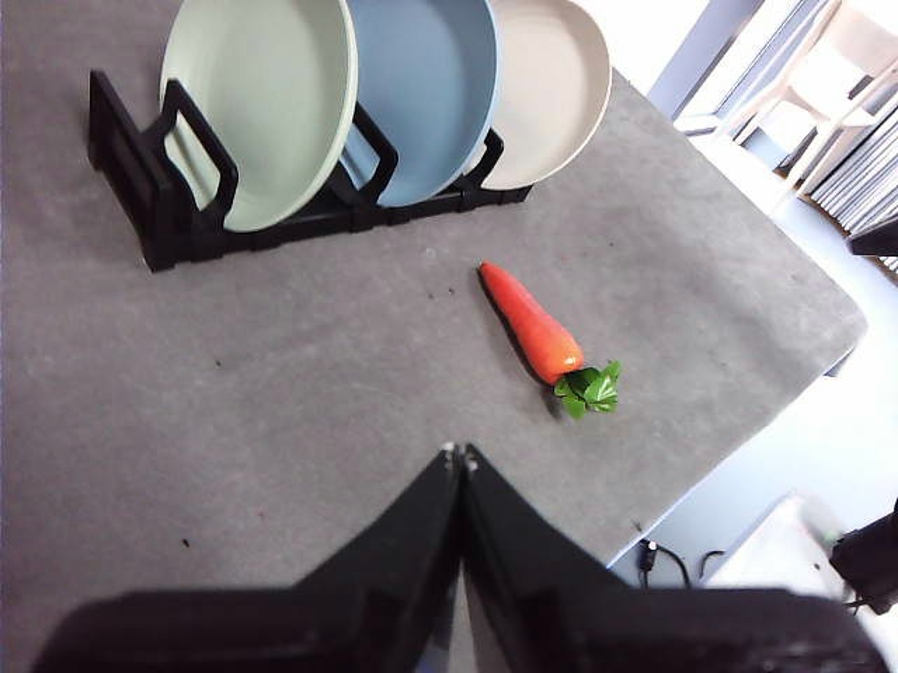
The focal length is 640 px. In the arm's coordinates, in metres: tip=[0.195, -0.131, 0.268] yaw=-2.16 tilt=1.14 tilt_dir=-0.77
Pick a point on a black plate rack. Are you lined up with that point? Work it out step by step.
Black plate rack: at (156, 196)
Spot straight below the gripper: below the picture
Offset right in the picture ~ -0.134 m
Offset up in the picture ~ 0.271 m
Picture right, in the arm's axes = (cos(yaw), sin(yaw)) = (cos(-2.16), sin(-2.16)) = (-0.556, -0.831)
Picture up, in the arm's axes = (-sin(yaw), cos(yaw)) = (0.831, -0.556)
Move = offset right * picture right + offset up * picture up = -0.134 * (-0.556, -0.831) + 0.271 * (0.831, -0.556) = (0.300, -0.039) m
Goal = tip + move = (0.195, -0.131) + (0.300, -0.039) = (0.495, -0.170) m
Length of the move = sqrt(0.300**2 + (-0.039)**2) = 0.303 m
Lined up (within 0.02 m)? 0.303 >= 0.02, so no
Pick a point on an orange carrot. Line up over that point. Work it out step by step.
Orange carrot: at (533, 323)
Spot straight below the gripper: below the picture
Offset right in the picture ~ 0.162 m
Offset up in the picture ~ 0.310 m
Picture right, in the arm's axes = (cos(yaw), sin(yaw)) = (cos(-2.16), sin(-2.16)) = (-0.556, -0.831)
Picture up, in the arm's axes = (-sin(yaw), cos(yaw)) = (0.831, -0.556)
Move = offset right * picture right + offset up * picture up = 0.162 * (-0.556, -0.831) + 0.310 * (0.831, -0.556) = (0.168, -0.307) m
Goal = tip + move = (0.195, -0.131) + (0.168, -0.307) = (0.363, -0.438) m
Length of the move = sqrt(0.168**2 + (-0.307)**2) = 0.350 m
Already lined up (within 0.02 m)? 0.350 >= 0.02, so no
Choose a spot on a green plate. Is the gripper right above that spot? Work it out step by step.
Green plate: at (263, 105)
Spot straight below the gripper: below the picture
Offset right in the picture ~ -0.093 m
Offset up in the picture ~ 0.378 m
Picture right, in the arm's axes = (cos(yaw), sin(yaw)) = (cos(-2.16), sin(-2.16)) = (-0.556, -0.831)
Picture up, in the arm's axes = (-sin(yaw), cos(yaw)) = (0.831, -0.556)
Move = offset right * picture right + offset up * picture up = -0.093 * (-0.556, -0.831) + 0.378 * (0.831, -0.556) = (0.366, -0.133) m
Goal = tip + move = (0.195, -0.131) + (0.366, -0.133) = (0.561, -0.264) m
Length of the move = sqrt(0.366**2 + (-0.133)**2) = 0.389 m
Lined up (within 0.02 m)? 0.389 >= 0.02, so no
